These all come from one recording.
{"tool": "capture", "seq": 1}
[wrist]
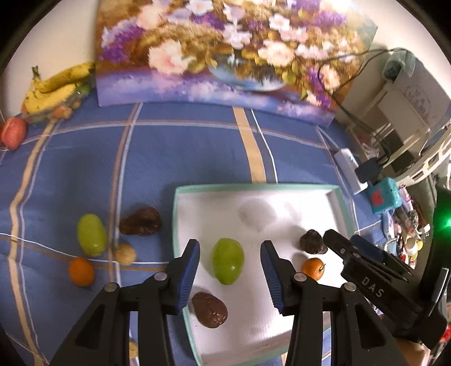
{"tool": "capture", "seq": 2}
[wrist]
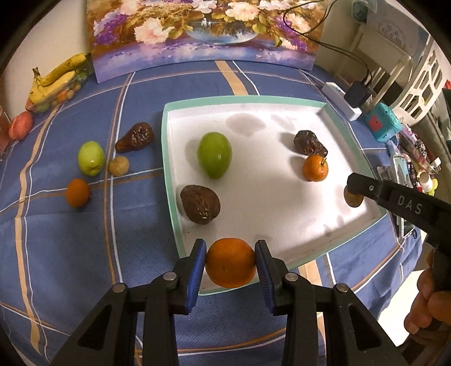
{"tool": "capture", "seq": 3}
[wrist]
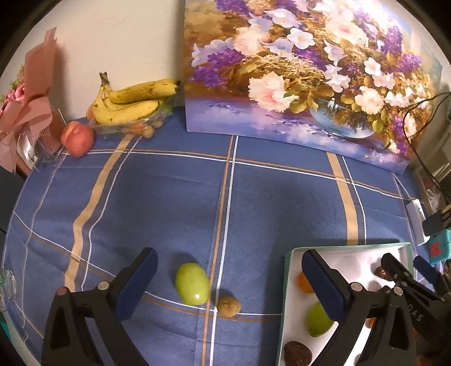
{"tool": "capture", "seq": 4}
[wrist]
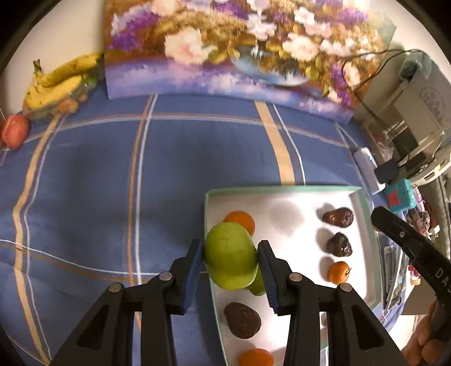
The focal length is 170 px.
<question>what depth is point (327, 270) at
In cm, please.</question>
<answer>20.8</answer>
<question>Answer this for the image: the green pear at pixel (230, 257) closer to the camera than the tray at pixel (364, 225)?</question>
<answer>Yes</answer>
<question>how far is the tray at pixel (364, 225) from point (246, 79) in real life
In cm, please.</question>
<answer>34.8</answer>
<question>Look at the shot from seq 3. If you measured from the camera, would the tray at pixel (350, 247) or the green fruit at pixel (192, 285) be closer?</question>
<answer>green fruit</answer>
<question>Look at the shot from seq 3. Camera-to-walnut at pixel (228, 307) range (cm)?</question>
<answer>16.1</answer>
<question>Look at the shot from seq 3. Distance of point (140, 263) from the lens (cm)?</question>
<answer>8.1</answer>
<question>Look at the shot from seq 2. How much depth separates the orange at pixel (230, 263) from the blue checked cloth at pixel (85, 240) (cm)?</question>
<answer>3.8</answer>
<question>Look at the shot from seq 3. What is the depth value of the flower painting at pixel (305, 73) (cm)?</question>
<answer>20.7</answer>
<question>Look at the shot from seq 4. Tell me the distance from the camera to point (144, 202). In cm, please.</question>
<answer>18.5</answer>
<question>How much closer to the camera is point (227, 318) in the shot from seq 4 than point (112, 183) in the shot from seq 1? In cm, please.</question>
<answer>5.4</answer>
